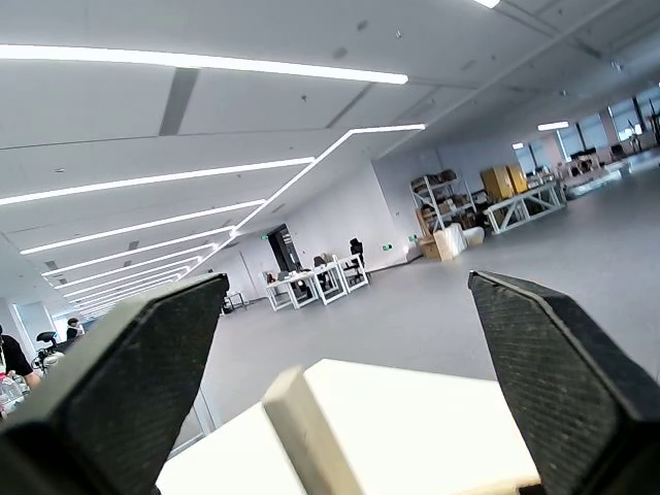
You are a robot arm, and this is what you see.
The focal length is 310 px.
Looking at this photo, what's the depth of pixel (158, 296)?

The depth is 0.070 m.

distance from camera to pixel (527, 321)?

That's 0.070 m.

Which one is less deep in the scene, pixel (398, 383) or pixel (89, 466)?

Pixel (89, 466).

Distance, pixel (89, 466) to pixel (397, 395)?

roughly 0.597 m

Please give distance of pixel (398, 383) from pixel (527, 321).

It's about 0.607 m.

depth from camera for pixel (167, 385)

Roughly 0.070 m.

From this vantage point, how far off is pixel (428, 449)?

The depth is 0.431 m.

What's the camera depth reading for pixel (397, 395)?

About 0.588 m.

